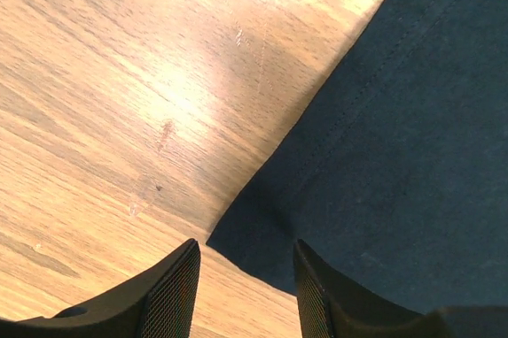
To line up with the black cloth @ <404, 173>, the gripper must shift right.
To be level with the black cloth @ <404, 173>, the gripper must still advance 20 mm.
